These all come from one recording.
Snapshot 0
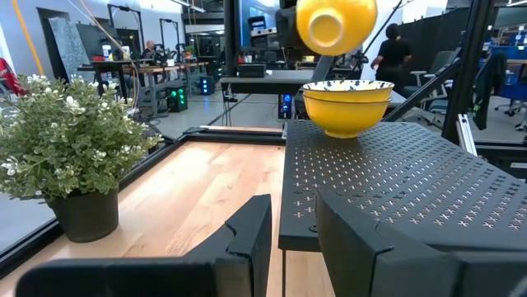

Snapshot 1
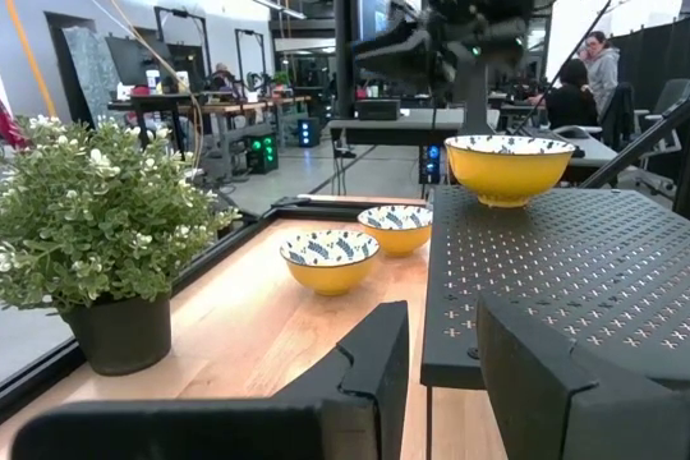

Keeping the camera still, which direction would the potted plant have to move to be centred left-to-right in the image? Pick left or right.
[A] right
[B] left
A
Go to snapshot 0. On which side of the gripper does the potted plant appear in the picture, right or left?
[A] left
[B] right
A
